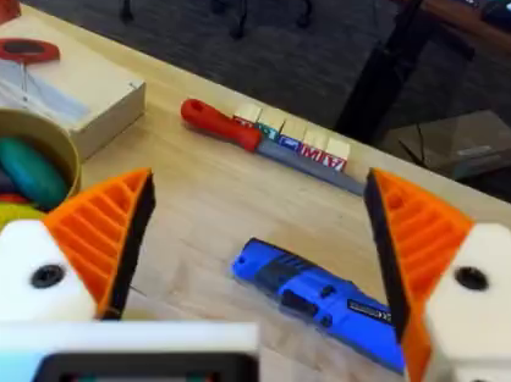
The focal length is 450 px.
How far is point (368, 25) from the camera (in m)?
2.703
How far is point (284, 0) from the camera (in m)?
2.682
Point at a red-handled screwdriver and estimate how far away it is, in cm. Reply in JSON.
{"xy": [221, 125], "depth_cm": 54.5}
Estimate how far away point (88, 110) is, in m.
0.478
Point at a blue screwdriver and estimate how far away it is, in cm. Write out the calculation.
Pixel: (324, 298)
Opposite edges: (314, 323), (339, 279)
Apparent size = √((339 - 314)² + (323 - 279)²) = 51 px
Actual size ≈ 4.7 cm
Depth = focal length × actual size / apparent size = 450 × 4.7 / 51 = 41.5 cm
